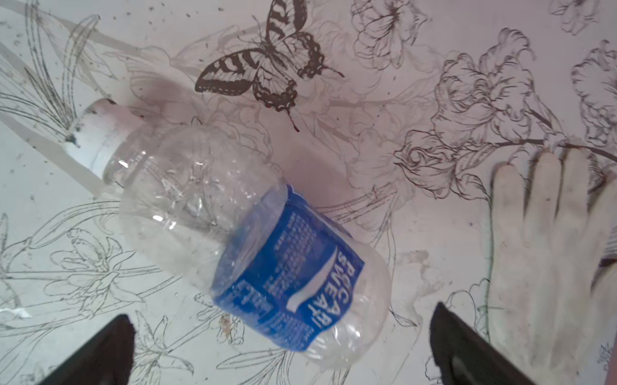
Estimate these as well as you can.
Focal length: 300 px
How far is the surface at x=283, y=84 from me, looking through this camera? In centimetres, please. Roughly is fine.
Looking through the camera, the surface at x=283, y=84 is about 18 centimetres away.
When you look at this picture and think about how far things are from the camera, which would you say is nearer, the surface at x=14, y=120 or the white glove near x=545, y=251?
Measured from the camera, the closer of the surface at x=14, y=120 and the white glove near x=545, y=251 is the surface at x=14, y=120.
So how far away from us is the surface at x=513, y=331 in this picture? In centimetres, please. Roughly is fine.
Seen from the camera, the surface at x=513, y=331 lies at a depth of 26 centimetres.
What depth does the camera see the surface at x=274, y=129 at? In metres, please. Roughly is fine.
The range from the camera to the surface at x=274, y=129 is 0.18 metres.
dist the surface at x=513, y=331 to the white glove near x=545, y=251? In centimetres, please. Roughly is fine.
The white glove near x=545, y=251 lies at a distance from the surface at x=513, y=331 of about 6 centimetres.
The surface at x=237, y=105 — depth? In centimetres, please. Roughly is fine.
The camera sees the surface at x=237, y=105 at a depth of 17 centimetres.
